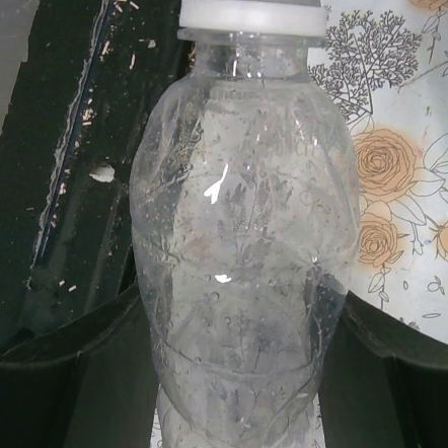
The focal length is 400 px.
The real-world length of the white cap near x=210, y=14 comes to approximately 2.9 cm.
